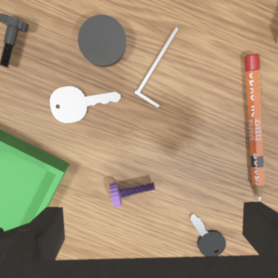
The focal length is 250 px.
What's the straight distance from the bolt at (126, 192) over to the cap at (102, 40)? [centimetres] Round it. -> About 12 centimetres.
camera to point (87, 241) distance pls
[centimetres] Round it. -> About 22 centimetres.
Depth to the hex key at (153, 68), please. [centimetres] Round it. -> About 19 centimetres.
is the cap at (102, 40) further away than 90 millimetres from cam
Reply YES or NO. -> YES.
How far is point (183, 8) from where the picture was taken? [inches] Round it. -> About 7 inches.
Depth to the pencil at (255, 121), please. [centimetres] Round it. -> About 20 centimetres.
